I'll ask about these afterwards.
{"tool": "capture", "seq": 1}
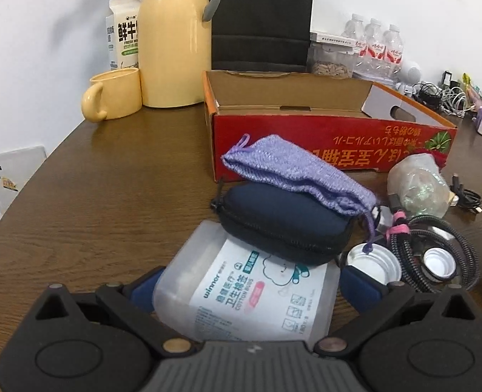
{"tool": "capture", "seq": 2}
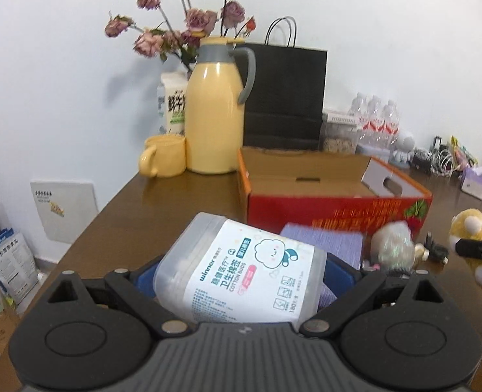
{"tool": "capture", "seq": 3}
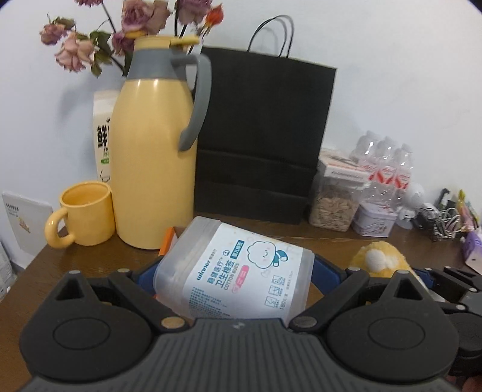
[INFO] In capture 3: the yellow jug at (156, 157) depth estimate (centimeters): 27
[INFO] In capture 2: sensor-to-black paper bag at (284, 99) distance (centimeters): 62
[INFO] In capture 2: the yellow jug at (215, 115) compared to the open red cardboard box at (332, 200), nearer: open red cardboard box
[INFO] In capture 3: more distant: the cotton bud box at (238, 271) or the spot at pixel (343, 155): spot at pixel (343, 155)
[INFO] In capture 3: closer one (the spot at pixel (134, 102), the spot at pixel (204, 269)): spot at pixel (204, 269)
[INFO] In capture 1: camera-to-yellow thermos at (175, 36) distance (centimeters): 38
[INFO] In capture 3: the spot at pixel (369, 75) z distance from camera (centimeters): 42
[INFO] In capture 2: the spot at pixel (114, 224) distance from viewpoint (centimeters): 35
